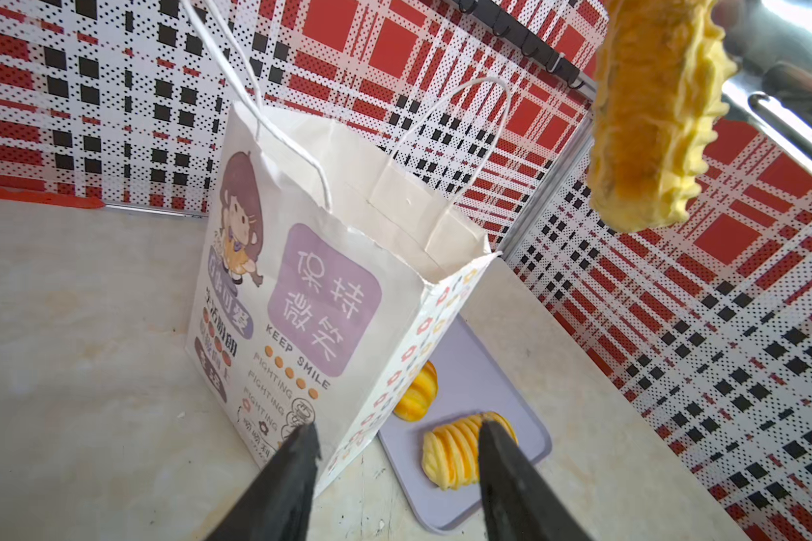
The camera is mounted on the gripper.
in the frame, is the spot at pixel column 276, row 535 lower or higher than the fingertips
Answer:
lower
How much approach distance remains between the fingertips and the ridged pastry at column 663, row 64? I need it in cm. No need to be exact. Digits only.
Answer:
14
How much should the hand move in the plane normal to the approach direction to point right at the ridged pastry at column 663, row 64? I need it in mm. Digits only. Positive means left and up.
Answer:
-145, 93
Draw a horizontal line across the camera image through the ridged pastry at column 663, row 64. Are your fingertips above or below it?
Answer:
below
